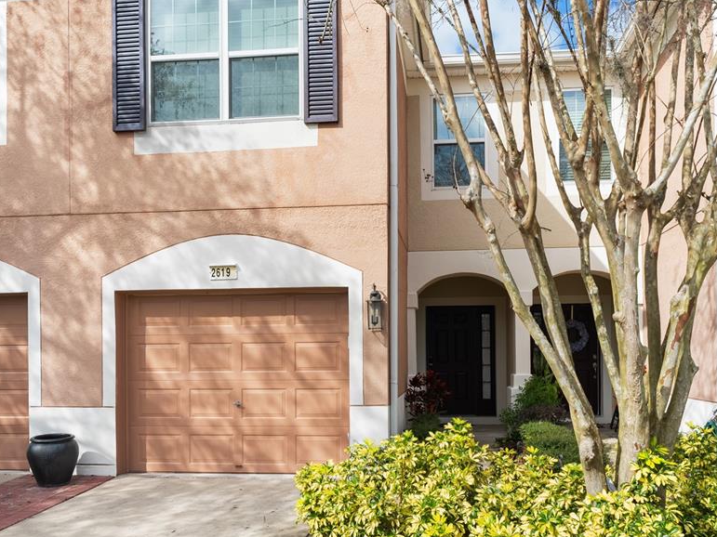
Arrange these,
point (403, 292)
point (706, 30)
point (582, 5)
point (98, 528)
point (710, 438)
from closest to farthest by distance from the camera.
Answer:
point (582, 5)
point (710, 438)
point (98, 528)
point (706, 30)
point (403, 292)

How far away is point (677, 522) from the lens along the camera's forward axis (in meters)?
4.10

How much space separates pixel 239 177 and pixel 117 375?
2830 millimetres

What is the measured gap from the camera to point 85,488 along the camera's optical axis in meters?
8.23

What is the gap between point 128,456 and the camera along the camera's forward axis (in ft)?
29.5

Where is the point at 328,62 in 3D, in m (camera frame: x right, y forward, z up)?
(-0.35, 8.51, 2.44)

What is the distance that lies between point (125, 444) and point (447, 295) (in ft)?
23.6

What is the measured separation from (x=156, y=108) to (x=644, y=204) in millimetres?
6490

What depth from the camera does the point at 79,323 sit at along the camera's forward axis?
8928 mm

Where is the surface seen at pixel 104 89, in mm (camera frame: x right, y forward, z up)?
(-3132, 8966, 2212)

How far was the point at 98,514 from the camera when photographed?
284 inches

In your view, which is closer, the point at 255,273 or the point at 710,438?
the point at 710,438

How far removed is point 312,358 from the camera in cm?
872

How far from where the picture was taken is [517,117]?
12.2 meters

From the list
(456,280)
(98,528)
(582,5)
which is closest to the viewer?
(582,5)

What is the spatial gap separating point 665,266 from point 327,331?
16.3ft

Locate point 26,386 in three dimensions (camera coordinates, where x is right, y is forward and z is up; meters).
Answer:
(-4.22, 9.25, -1.51)

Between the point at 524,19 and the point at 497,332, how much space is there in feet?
32.4

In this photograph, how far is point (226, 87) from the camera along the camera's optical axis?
8731mm

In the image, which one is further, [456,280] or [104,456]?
[456,280]

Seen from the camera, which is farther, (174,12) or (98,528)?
(174,12)

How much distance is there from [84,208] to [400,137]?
14.5ft

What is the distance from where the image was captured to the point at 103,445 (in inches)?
346
